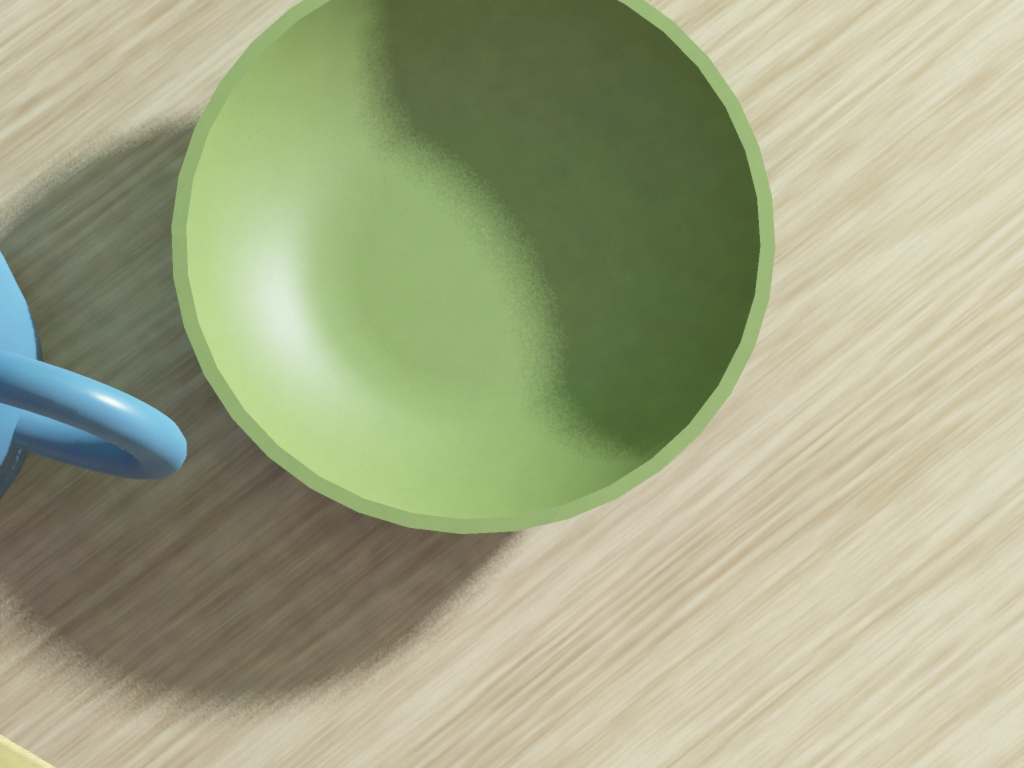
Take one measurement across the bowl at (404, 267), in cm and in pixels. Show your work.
Real span ≈ 12.0 cm
Opposite edges: (173, 267), (772, 267)
Span in pixels = 772 - 173 = 599 px
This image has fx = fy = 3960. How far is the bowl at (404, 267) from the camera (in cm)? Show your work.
Depth = focal length × real span / span in pixels = 3960 × 12.0 / 599 = 79.3 cm
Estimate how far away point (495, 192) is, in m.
0.821
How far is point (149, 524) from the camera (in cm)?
81.0
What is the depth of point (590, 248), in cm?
81.8
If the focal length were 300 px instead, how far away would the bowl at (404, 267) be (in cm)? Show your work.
Depth = focal length × real span / span in pixels = 300 × 12.0 / 599 = 6.0 cm
